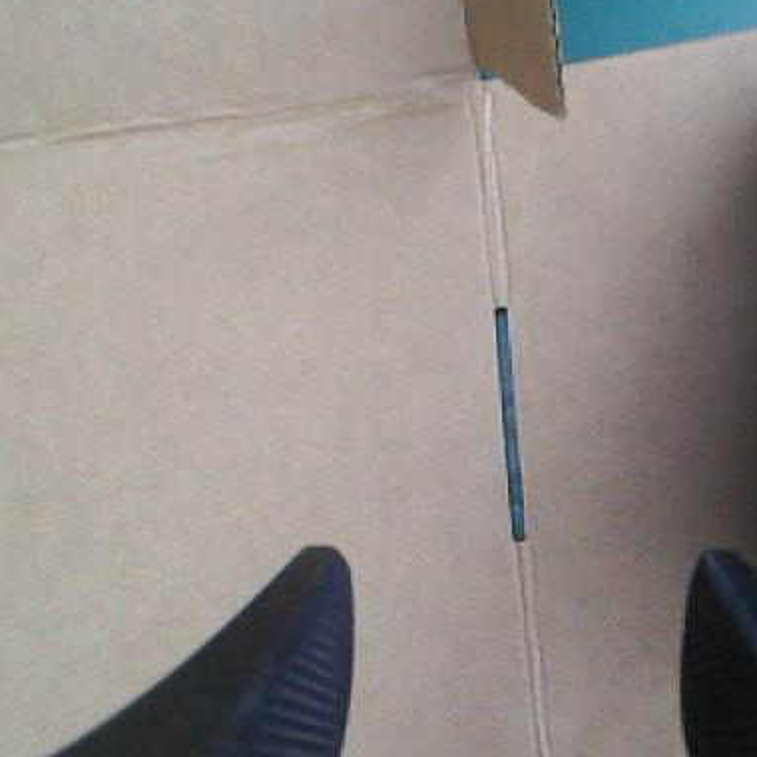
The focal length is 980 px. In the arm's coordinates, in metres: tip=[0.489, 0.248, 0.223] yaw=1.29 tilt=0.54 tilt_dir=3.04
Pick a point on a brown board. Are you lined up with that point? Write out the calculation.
Brown board: pixel (170, 329)
Where the gripper would land: (562, 573)
Error right in the picture ≈ -0.108 m
Error up in the picture ≈ 0.063 m
Picture right, in the arm's axes = (cos(yaw), sin(yaw)) = (cos(1.29), sin(1.29)) = (0.277, 0.961)
Picture up, in the arm's axes = (-sin(yaw), cos(yaw)) = (-0.961, 0.277)
Move = error right × picture right + error up × picture up = -0.108 × (0.277, 0.961) + 0.063 × (-0.961, 0.277) = (-0.090, -0.086) m
Target = tip + move = (0.489, 0.248) + (-0.090, -0.086) = (0.399, 0.162) m
Distance to move = √((-0.090)² + (-0.086)²) = 0.124 m
Lined up (within 0.02 m)? 0.124 ≥ 0.02, so no
